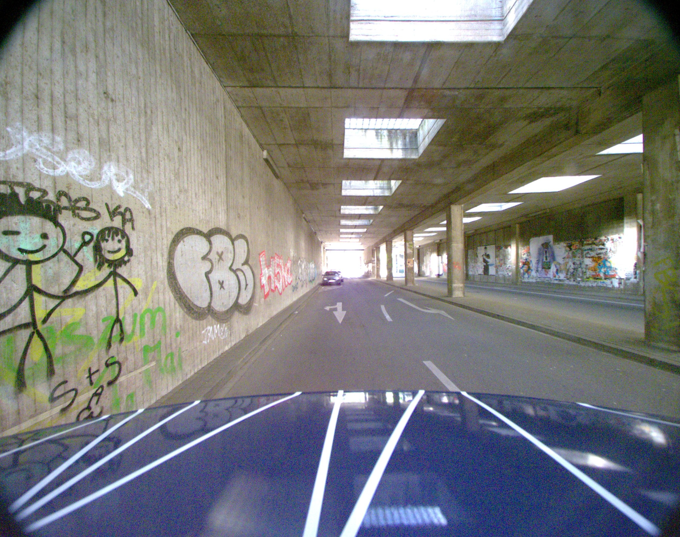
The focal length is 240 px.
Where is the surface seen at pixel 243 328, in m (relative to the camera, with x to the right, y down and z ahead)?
(-2.15, 1.26, 5.26)

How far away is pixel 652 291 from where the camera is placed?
3777 millimetres

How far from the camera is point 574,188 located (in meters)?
10.5

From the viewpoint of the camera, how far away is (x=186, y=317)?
10.9 feet

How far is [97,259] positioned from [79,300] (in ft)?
1.20

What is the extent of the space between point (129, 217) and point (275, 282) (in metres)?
5.57

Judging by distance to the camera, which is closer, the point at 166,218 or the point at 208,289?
the point at 166,218

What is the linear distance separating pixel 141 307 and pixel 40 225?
1.12m

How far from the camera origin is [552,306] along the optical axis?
9.15 meters

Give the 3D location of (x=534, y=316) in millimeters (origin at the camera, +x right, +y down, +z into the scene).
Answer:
(5531, 1297, 6844)

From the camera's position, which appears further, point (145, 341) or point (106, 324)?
point (145, 341)

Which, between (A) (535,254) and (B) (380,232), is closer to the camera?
(A) (535,254)

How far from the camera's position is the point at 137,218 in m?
2.55

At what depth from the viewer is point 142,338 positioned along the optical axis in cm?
257

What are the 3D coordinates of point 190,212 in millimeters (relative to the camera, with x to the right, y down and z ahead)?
(-2202, -858, 3494)

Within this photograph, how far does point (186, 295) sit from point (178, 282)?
0.27 meters

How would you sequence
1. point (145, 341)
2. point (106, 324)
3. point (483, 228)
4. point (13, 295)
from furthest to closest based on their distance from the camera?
point (483, 228), point (145, 341), point (106, 324), point (13, 295)

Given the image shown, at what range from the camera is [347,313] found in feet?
29.6

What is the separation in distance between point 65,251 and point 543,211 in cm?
2037

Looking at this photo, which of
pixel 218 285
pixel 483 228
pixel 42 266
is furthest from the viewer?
pixel 483 228

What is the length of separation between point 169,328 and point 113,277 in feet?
3.17

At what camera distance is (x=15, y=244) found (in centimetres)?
157

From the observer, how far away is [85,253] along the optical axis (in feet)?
6.59
